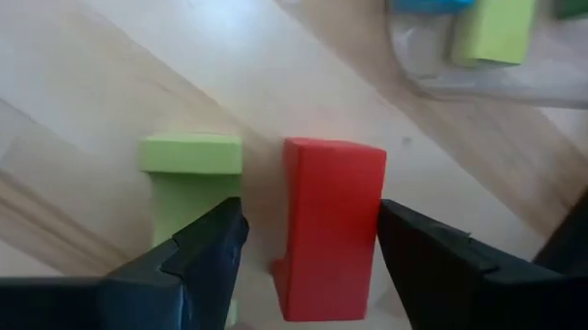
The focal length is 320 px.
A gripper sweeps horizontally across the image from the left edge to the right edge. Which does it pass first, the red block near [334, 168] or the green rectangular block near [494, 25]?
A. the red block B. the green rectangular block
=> A
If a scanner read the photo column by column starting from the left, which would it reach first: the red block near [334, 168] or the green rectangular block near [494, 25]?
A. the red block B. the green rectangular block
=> A
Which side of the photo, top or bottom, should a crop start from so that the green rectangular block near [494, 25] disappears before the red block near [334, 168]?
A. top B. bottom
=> A
